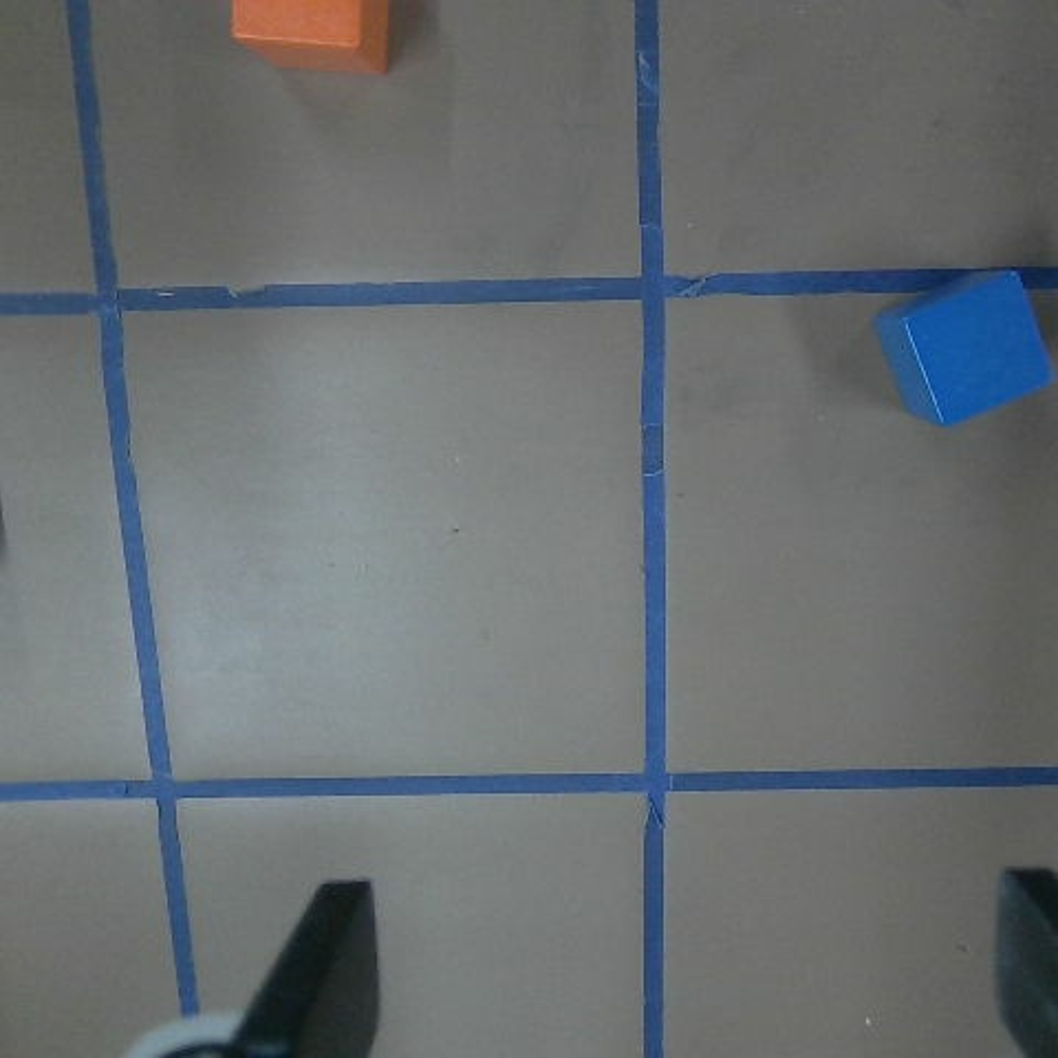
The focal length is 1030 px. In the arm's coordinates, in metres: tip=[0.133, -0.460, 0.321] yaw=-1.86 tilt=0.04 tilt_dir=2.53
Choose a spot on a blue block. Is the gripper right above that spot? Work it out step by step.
Blue block: pixel (964, 347)
Going straight down, the gripper lands at: (638, 551)
Offset right in the picture: about 0.131 m
Offset up in the picture: about 0.090 m
Picture right, in the arm's axes = (cos(yaw), sin(yaw)) = (cos(-1.86), sin(-1.86)) = (-0.285, -0.958)
Picture up, in the arm's axes = (-sin(yaw), cos(yaw)) = (0.958, -0.285)
Move = offset right * picture right + offset up * picture up = 0.131 * (-0.285, -0.958) + 0.090 * (0.958, -0.285) = (0.049, -0.151) m
Goal = tip + move = (0.133, -0.460) + (0.049, -0.151) = (0.182, -0.611) m
Length of the move = sqrt(0.049^2 + (-0.151)^2) = 0.159 m
Lined up (within 0.02 m)? 0.159 >= 0.02, so no
